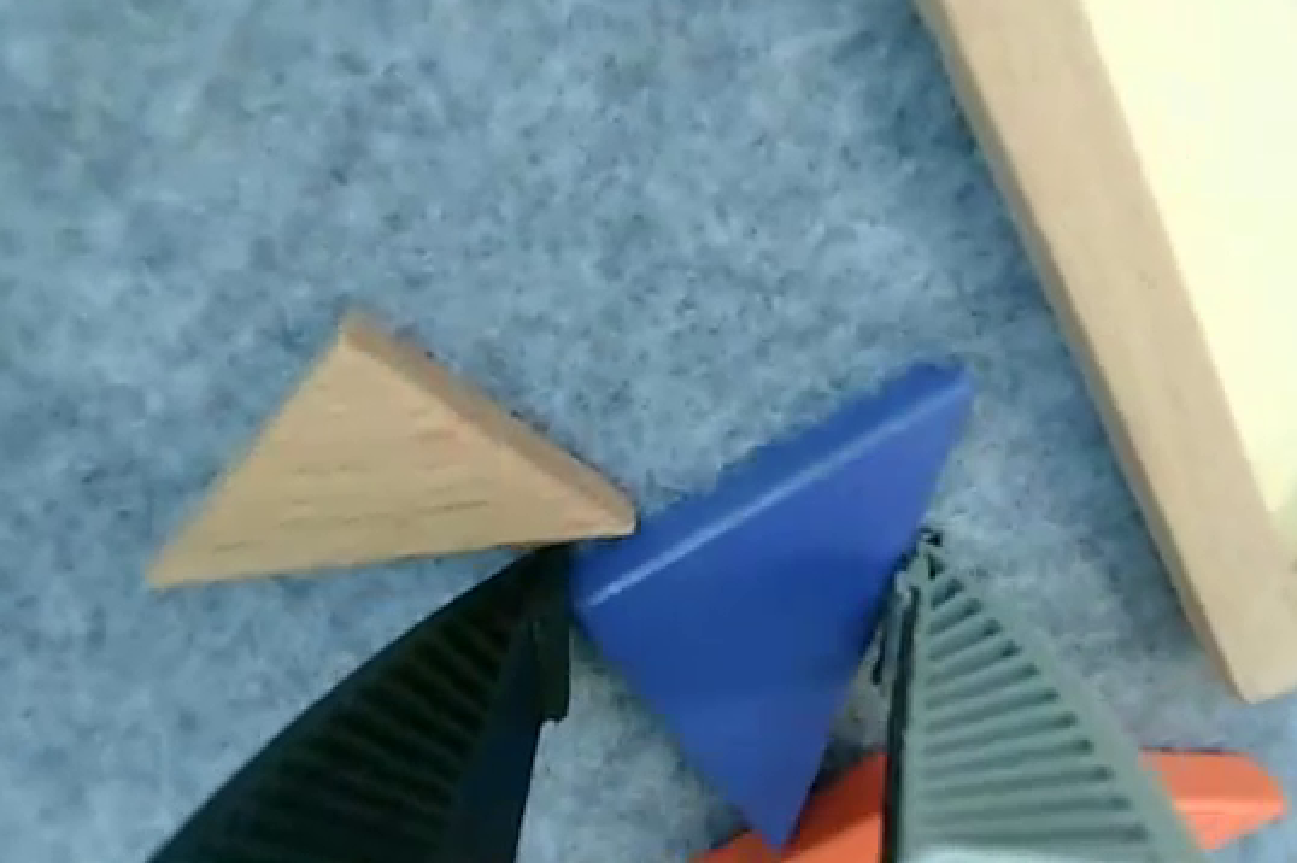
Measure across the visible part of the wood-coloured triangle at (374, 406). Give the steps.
Physical size ~ 2.4 cm
Edges: (364, 313), (392, 559)
Apparent size = sqrt((392 - 364)**2 + (559 - 313)**2) = 248 px
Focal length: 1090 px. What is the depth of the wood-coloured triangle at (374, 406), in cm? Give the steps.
Distance = focal length * physical size / apparent size = 1090 * 2.4 / 248 = 10.5 cm
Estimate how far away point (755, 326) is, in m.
0.106
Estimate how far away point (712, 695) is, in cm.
11.8
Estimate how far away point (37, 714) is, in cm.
12.2
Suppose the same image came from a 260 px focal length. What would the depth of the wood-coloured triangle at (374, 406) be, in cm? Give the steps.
Distance = focal length * physical size / apparent size = 260 * 2.4 / 248 = 2.5 cm
